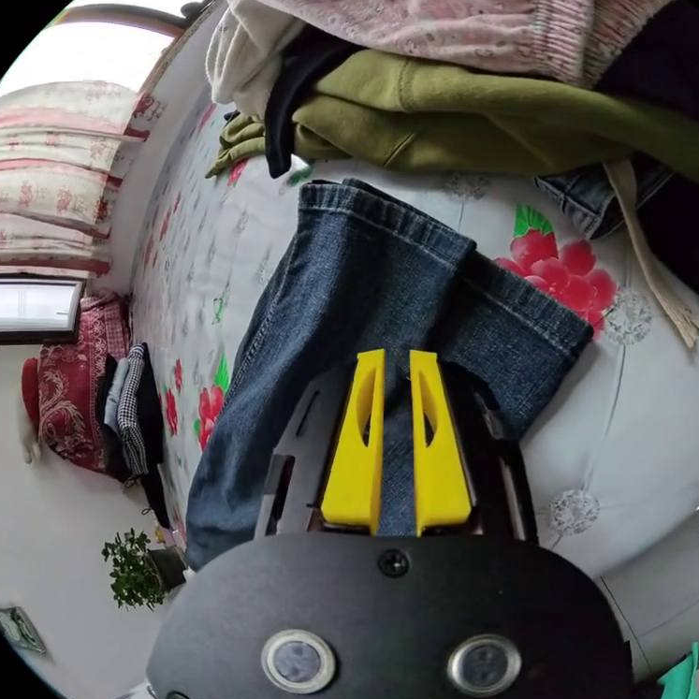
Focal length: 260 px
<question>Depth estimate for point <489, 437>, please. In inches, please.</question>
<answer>2.8 in</answer>
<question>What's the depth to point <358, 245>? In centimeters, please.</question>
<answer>17.3 cm</answer>
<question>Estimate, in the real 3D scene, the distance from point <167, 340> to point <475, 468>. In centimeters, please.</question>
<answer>80.0 cm</answer>
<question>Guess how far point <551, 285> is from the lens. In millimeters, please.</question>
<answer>119 mm</answer>
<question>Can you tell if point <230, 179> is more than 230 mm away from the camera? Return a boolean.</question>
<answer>True</answer>
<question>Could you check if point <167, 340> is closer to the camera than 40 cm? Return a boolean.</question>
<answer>False</answer>
